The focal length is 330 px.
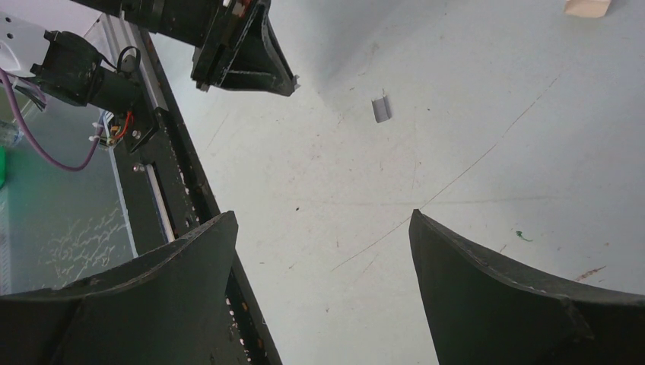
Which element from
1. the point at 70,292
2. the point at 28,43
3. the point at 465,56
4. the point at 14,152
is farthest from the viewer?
the point at 14,152

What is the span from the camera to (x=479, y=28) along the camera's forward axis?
0.31 metres

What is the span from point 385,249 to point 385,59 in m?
0.20

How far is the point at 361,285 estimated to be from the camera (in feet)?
1.01

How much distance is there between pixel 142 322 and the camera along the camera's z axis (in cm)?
7.3

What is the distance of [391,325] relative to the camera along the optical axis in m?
0.29

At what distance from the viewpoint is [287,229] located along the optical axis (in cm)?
35.9

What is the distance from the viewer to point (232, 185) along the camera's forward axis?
41.3 centimetres

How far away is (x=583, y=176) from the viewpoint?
0.25m

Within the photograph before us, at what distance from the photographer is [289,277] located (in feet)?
1.13

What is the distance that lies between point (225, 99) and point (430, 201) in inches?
12.36

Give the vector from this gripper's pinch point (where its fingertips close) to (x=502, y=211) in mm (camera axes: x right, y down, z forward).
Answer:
(146, 6, 117)

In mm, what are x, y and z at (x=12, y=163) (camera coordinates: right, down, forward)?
(-716, -43, 744)

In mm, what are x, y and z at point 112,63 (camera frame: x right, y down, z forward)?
(-411, -231, 629)

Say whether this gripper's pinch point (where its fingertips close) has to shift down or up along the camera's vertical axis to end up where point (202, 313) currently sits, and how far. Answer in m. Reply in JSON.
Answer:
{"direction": "down", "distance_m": 0.027}

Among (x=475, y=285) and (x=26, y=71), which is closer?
(x=475, y=285)

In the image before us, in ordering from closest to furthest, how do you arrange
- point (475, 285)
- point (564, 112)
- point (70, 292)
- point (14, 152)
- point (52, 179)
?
point (70, 292), point (475, 285), point (564, 112), point (52, 179), point (14, 152)

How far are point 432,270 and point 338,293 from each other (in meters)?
0.21

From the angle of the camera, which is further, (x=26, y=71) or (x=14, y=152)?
(x=14, y=152)

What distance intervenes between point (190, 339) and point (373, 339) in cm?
22.8

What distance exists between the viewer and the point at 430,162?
0.993ft

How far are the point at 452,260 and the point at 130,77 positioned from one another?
635 mm

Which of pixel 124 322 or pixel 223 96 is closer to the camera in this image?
pixel 124 322

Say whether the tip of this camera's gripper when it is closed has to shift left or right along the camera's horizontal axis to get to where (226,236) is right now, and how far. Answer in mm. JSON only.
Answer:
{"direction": "left", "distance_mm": 39}

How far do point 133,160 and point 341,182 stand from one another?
369 mm

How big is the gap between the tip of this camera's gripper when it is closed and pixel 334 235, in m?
0.19

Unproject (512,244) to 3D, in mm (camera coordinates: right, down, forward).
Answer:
(148, 49, 257)
